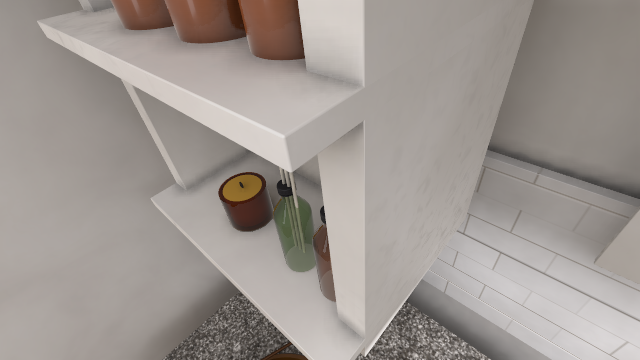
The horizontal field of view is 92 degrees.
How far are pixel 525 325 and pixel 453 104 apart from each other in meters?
0.964

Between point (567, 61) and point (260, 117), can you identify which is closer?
point (260, 117)

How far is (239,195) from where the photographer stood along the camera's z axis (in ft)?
2.262

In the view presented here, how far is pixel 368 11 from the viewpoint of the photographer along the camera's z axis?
7.77 inches

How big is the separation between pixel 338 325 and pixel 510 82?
63.1cm

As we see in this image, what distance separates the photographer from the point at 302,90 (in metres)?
0.231

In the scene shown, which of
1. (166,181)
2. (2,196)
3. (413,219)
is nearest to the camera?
(413,219)

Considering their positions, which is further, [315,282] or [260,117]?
[315,282]

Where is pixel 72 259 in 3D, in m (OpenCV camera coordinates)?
(-0.782, 0.251, 0.977)

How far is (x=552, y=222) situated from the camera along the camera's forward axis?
0.745 m

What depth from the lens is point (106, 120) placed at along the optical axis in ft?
2.938

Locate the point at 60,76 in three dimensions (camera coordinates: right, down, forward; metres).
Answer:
(-0.657, -0.262, 0.782)

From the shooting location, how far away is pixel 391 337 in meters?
1.114

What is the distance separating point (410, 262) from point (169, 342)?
1.384 m

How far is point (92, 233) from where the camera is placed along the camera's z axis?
3.251ft

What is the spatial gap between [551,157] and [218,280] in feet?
4.660

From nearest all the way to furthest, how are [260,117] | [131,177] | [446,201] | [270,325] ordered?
[260,117]
[446,201]
[131,177]
[270,325]

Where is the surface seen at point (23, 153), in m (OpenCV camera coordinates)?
(-0.756, -0.068, 0.788)

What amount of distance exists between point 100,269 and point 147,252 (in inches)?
5.96

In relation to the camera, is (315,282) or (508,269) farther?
(508,269)

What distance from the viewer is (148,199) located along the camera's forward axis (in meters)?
1.086

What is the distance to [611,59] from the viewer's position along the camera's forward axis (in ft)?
1.825

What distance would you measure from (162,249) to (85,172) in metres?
0.428
